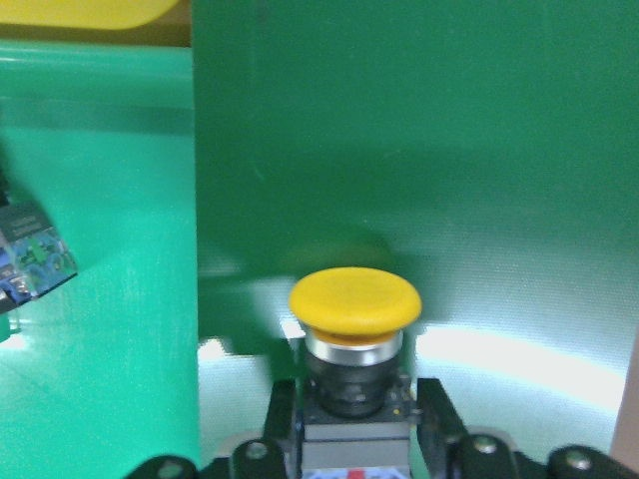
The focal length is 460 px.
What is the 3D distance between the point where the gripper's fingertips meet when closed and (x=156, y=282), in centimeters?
11.7

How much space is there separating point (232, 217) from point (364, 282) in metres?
0.047

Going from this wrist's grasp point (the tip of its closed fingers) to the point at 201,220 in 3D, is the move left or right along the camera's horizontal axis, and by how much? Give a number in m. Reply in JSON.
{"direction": "left", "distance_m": 0.050}

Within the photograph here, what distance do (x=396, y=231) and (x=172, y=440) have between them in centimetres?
17.6

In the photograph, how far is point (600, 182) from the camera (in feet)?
0.478

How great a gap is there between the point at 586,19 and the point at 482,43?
0.031 metres

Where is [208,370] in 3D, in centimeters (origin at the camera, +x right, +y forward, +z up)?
(-3.9, 16.0, -4.5)

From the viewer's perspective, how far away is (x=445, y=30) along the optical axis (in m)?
0.136

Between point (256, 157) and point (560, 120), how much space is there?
0.094m

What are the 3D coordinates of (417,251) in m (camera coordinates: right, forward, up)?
(0.031, 0.151, -0.004)

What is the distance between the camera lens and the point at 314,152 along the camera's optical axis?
0.144 meters

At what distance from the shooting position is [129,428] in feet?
0.790

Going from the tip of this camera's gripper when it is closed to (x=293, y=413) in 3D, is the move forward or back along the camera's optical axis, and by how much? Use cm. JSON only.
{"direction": "back", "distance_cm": 2.9}

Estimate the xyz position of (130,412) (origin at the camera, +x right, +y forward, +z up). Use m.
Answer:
(-0.099, 0.239, -0.089)

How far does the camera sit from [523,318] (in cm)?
15.6

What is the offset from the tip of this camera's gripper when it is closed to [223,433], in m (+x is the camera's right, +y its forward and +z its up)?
(-0.047, 0.005, -0.012)

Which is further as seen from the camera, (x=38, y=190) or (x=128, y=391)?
(x=128, y=391)

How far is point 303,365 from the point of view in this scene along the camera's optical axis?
0.160 metres

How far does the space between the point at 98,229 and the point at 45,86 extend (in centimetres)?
6.4

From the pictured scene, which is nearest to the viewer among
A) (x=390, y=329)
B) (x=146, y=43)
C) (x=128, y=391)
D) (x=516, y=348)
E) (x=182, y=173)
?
(x=390, y=329)

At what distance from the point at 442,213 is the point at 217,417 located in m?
0.105

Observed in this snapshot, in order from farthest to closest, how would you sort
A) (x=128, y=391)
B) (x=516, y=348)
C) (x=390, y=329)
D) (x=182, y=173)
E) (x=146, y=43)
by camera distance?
(x=128, y=391)
(x=182, y=173)
(x=146, y=43)
(x=516, y=348)
(x=390, y=329)

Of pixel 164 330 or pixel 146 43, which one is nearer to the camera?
pixel 146 43

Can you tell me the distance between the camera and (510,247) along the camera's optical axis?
0.495 ft

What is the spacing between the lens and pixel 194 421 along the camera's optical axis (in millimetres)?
241

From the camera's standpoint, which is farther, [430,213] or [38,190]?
[38,190]

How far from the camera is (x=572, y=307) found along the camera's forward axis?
155 mm
